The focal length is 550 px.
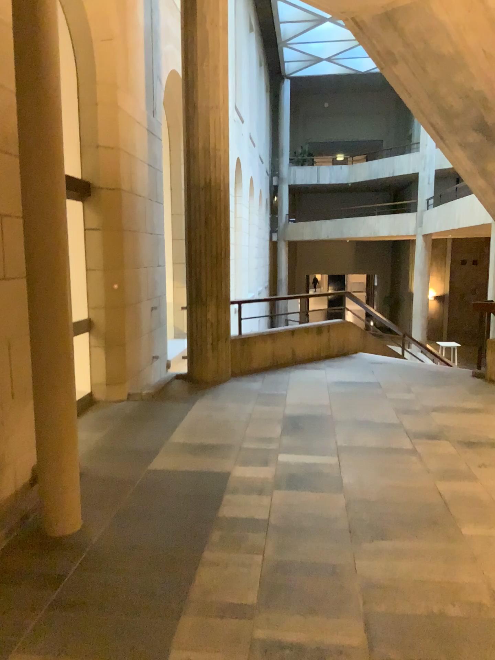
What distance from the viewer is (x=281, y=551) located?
2.81 metres

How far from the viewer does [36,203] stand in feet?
9.38

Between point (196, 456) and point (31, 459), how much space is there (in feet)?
3.81

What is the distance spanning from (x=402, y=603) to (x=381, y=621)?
0.17 m

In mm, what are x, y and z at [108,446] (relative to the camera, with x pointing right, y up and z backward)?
(-1085, -968, -4324)

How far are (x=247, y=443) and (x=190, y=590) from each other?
1.95 m

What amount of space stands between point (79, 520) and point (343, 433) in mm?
2358

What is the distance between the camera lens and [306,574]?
2.61 m

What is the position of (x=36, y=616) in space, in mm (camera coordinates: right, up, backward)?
(-876, -1222, -2293)

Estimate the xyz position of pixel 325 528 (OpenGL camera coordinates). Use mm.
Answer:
(434, -1138, -3045)

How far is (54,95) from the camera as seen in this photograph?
274 centimetres

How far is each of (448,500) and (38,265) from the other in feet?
9.08

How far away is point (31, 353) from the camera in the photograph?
118 inches

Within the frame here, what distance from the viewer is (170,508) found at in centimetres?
329

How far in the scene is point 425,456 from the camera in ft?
13.5

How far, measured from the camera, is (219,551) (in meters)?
2.80

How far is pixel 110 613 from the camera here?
2.33 meters
